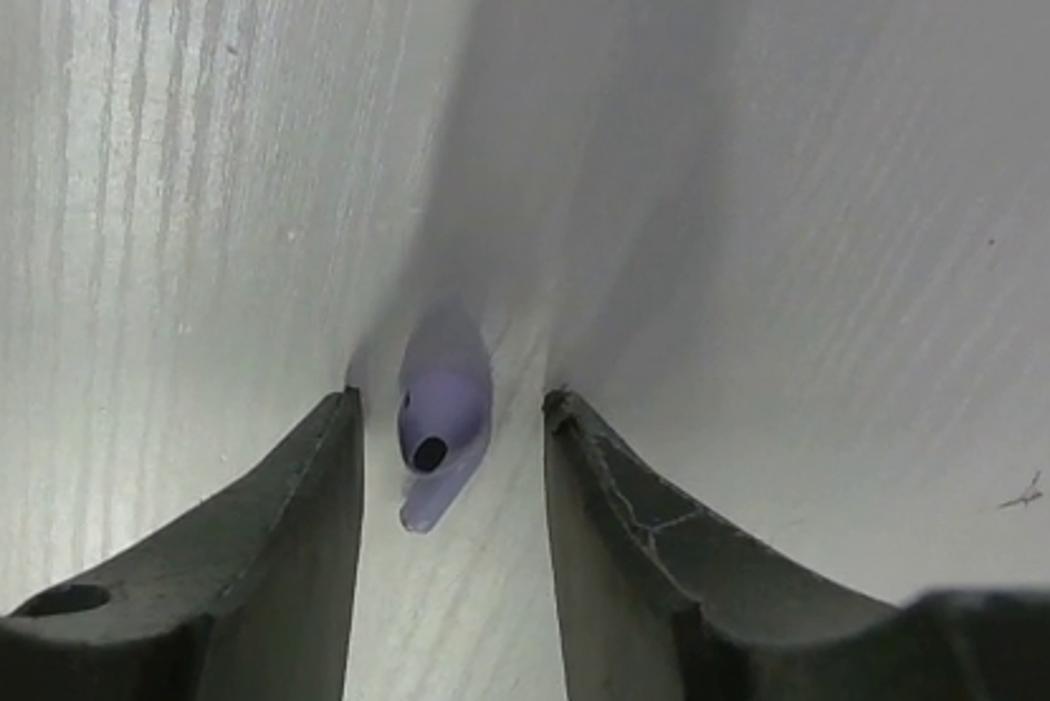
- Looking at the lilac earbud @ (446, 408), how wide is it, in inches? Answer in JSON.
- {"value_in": 0.6}
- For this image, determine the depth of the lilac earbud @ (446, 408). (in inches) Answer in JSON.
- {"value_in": 5.8}
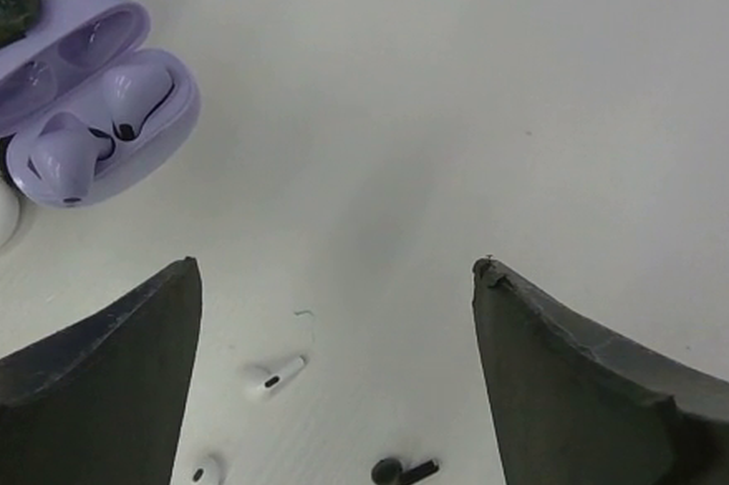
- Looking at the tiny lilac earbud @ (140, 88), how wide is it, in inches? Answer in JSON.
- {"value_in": 0.5}
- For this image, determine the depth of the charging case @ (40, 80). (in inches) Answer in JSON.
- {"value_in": 5.8}
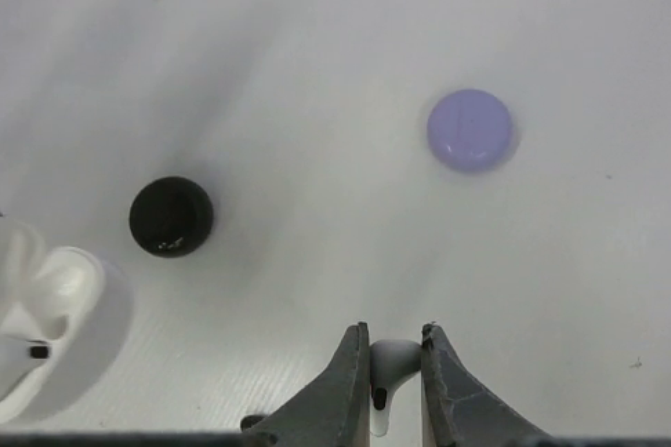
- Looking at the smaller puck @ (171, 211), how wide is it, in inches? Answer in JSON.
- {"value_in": 1.9}
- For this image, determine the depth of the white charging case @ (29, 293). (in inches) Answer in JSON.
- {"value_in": 5.2}
